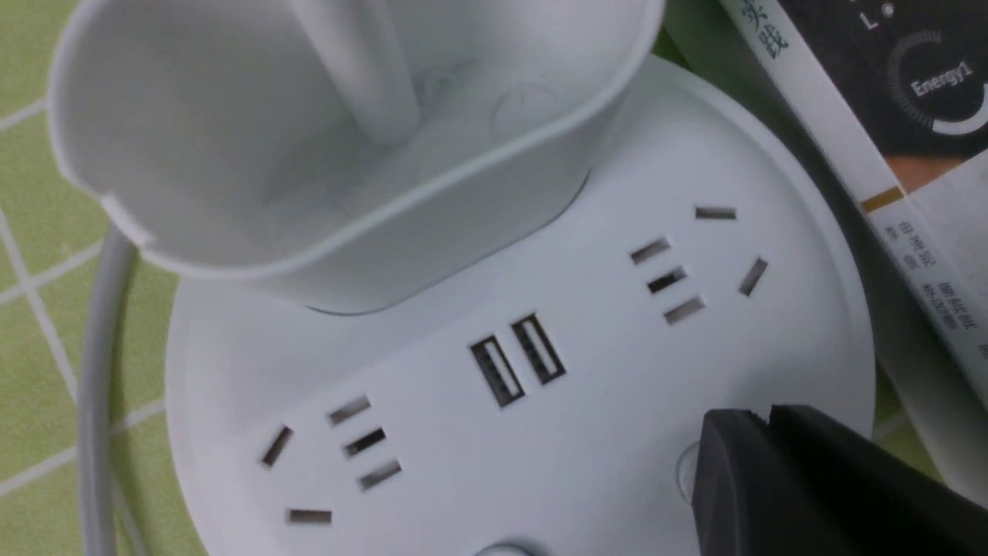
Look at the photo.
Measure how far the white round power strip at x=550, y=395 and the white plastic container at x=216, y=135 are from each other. About 2.7 inches.
